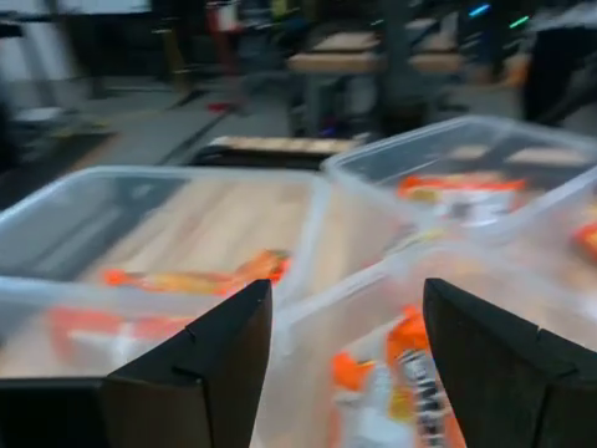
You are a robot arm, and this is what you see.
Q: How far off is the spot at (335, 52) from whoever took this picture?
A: Close to 228.8 cm.
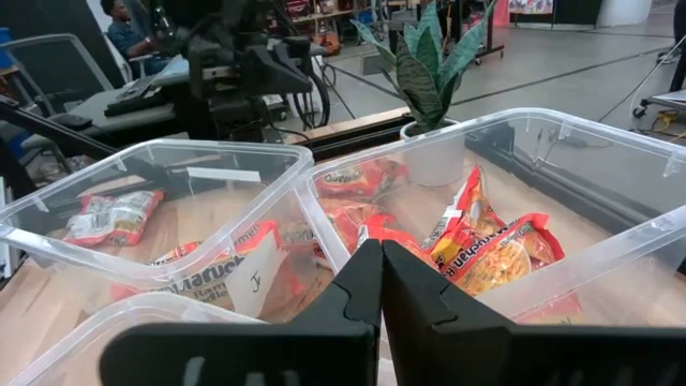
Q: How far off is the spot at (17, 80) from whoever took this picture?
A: Close to 191.8 cm.
